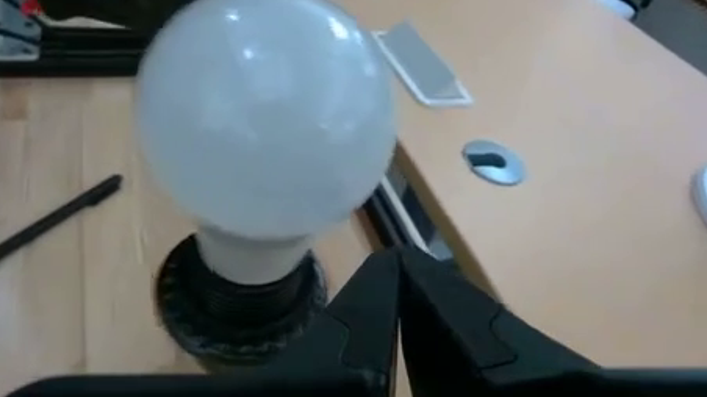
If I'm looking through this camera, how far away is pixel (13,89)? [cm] Approximately 49.3 cm.
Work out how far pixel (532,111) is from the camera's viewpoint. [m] The depth is 0.684 m.
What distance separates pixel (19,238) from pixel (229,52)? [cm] 35.1 cm
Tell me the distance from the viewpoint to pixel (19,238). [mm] It's about 375 mm away.
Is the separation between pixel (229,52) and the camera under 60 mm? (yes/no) no
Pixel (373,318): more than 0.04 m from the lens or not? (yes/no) yes
